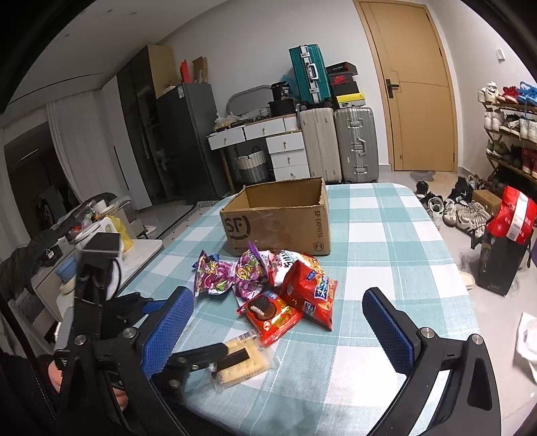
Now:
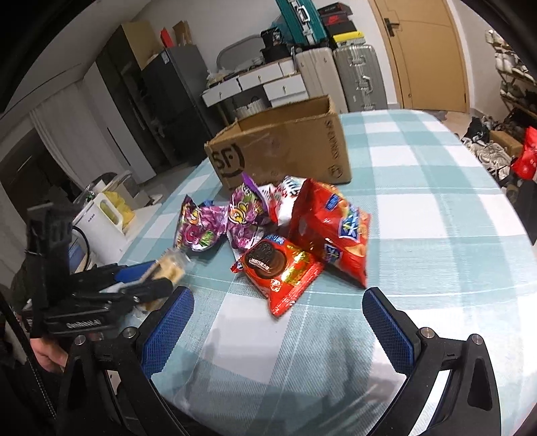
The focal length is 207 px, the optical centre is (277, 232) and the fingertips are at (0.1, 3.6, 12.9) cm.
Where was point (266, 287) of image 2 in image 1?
[260, 326]
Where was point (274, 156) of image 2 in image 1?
[274, 230]
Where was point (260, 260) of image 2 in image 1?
[258, 308]
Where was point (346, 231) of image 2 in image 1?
[319, 293]
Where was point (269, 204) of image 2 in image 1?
[268, 269]
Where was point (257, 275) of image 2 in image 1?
[255, 317]
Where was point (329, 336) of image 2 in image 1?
[302, 360]
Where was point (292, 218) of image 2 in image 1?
[283, 283]
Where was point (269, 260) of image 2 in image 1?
[264, 309]
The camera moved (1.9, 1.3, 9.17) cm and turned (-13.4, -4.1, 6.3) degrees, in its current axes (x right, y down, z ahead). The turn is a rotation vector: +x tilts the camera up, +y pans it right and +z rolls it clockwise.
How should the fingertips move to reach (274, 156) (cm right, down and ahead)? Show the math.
Same point in image 1: (274, 230)
Lens distortion: too large to triangulate
Depth ≈ 26.3 cm
Right of the camera ≈ -0.5 cm
Down from the camera ≈ -10.3 cm
From the fingertips = (right, down, depth) - fingertips = (-0.5, -10.3, 26.3) - (0.1, 3.6, 12.9) = (-0.6, -13.9, 13.4) cm
Between the fingers? no
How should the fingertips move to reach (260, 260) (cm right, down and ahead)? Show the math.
Same point in image 1: (258, 308)
Lens distortion: small
Corrected for the turn = (258, 308) rotated by (13.4, 4.1, -6.3) degrees = (279, 257)
Shift in x = 279 - 260 = 19 px
Pixels from centre = 279 - 277 = 2 px
Depth = (focal length × move right - pixels from centre × move ahead) / shift = (207 × 1.9 - 2 × 9.17) / 19 = (393.3 - 18.34) / 19 = 374.96 / 19 = 19.7 cm
Right of the camera = (x - centre x) × depth / focal length = (260 - 277) × 19.7 / 207 = -1.6 cm
Down from the camera = (y - centre y) × depth / focal length = (260 - 232) × 19.7 / 207 = 2.7 cm
From the fingertips = (right, down, depth) - fingertips = (-1.6, 2.7, 19.7) - (0.1, 3.6, 12.9) = (-1.7, -0.9, 6.8) cm
Between the fingers? no
